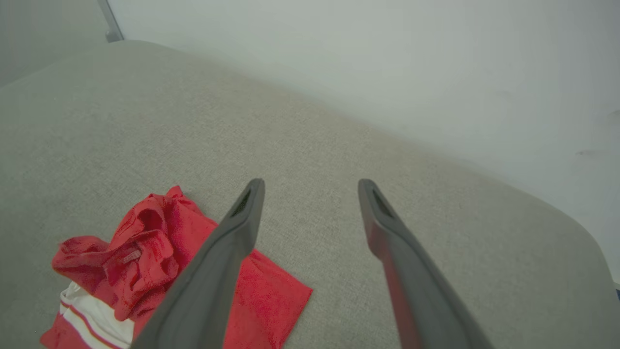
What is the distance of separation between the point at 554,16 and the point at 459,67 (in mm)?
152

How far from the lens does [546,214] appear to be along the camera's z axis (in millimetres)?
367

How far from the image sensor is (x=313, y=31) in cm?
56.0

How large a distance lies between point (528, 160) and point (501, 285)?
38.8cm

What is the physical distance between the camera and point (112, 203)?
29.0cm

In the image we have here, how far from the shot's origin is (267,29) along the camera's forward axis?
61.1cm

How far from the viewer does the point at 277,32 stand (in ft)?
1.980

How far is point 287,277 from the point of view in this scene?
0.250 meters

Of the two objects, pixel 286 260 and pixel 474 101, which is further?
pixel 474 101

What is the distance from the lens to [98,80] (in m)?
0.451

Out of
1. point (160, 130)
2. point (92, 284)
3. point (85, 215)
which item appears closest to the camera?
point (92, 284)

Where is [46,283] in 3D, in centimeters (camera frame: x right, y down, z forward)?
(-28.3, 12.2, 23.8)

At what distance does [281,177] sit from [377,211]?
0.848 ft

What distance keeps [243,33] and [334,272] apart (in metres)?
0.661

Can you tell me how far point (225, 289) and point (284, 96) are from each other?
1.490 feet

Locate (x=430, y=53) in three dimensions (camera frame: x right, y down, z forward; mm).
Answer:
(247, -240, 476)

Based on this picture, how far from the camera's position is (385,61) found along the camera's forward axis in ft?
1.730

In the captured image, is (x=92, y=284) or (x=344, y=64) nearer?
(x=92, y=284)

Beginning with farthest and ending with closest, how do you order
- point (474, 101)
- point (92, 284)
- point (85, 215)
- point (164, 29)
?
point (164, 29) → point (474, 101) → point (85, 215) → point (92, 284)

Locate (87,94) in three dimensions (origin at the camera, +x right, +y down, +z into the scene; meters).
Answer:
(-0.403, -0.140, 0.417)

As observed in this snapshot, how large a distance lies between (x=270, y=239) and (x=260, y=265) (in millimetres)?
33

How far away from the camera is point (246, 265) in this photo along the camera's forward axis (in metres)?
0.255

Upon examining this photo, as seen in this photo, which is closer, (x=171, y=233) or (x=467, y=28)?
(x=171, y=233)
